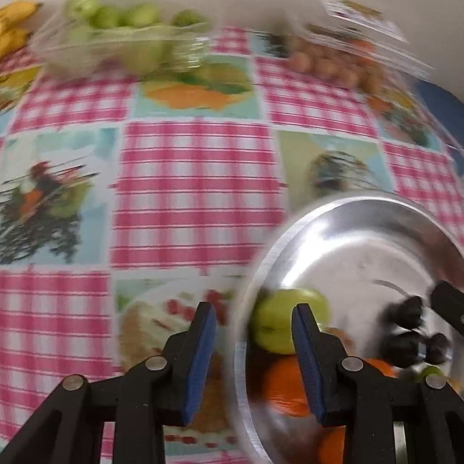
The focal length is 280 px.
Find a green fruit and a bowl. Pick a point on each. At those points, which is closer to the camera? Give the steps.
Green fruit: pixel (278, 326), depth ≈ 13.9 cm
Bowl: pixel (338, 206), depth ≈ 18.0 cm
Comparison: 13.9 < 18.0
Answer: green fruit
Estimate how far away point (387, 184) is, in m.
0.24
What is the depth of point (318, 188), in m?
0.22
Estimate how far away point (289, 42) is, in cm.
28.2
